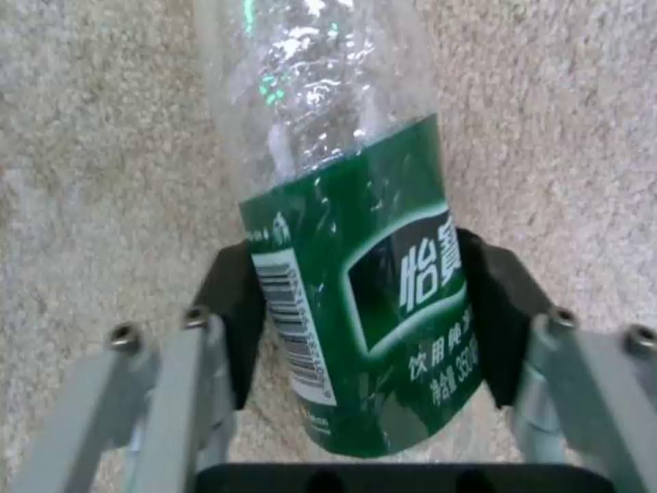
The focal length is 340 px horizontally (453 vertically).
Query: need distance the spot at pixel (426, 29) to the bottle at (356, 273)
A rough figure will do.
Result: approximately 9 centimeters
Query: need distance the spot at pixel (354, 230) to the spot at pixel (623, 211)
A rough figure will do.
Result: approximately 14 centimeters
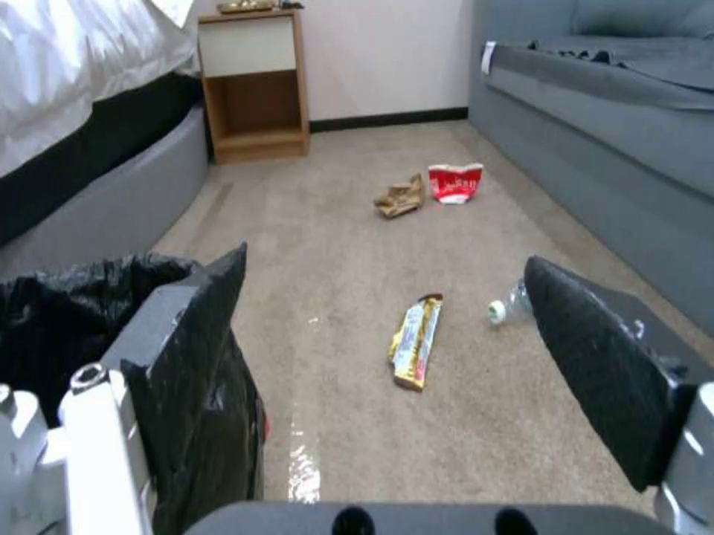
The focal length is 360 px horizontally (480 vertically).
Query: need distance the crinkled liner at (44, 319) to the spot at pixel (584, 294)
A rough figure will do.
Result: approximately 45 centimeters
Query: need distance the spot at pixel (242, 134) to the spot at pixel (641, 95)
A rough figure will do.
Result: approximately 144 centimeters
